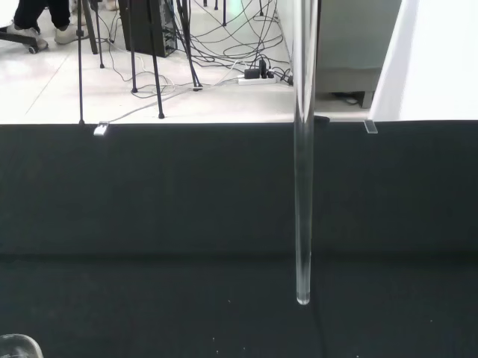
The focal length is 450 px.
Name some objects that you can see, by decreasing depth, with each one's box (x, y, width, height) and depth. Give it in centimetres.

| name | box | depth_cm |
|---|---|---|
| office chair | [0, 24, 40, 30] | 301.3 |
| black computer tower | [119, 0, 58, 57] | 289.2 |
| white power strip | [238, 77, 39, 9] | 258.6 |
| black tripod | [164, 0, 38, 91] | 258.1 |

